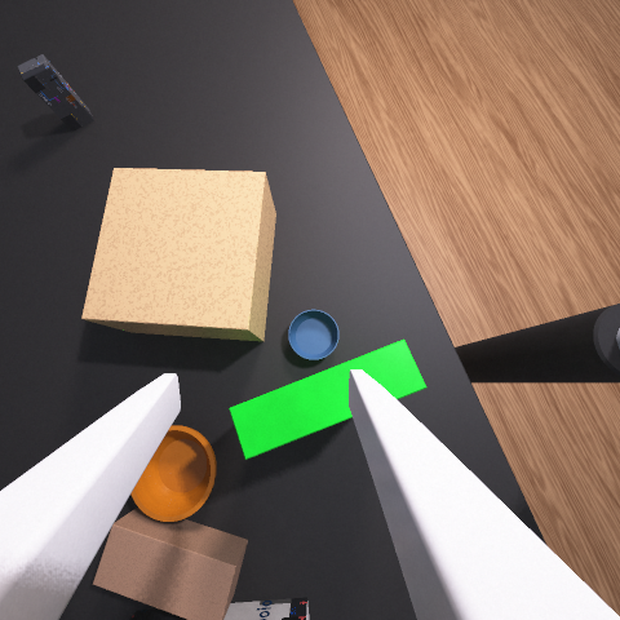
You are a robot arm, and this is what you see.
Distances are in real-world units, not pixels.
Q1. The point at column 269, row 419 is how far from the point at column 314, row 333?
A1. around 18.9 centimetres

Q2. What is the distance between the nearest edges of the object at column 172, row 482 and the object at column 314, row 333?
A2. around 13.7 centimetres

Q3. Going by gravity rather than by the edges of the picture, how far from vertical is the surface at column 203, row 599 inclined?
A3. around 90°

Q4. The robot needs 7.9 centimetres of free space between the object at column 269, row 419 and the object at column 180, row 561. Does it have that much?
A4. yes

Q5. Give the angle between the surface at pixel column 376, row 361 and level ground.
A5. around 0°

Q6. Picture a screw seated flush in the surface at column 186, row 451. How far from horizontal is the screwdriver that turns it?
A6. around 90°

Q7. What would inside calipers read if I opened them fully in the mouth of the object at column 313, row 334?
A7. around 5.7 centimetres

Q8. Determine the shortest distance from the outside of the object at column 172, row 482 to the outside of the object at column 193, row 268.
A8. around 10.3 centimetres

